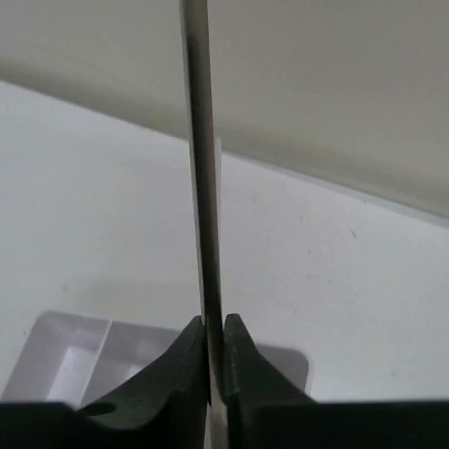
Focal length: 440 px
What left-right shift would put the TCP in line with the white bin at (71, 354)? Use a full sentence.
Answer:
The side-to-side move that centers the gripper on the white bin at (71, 354) is 4.2 inches left.
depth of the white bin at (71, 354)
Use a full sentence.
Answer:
The z-distance from the camera to the white bin at (71, 354) is 11.9 inches.
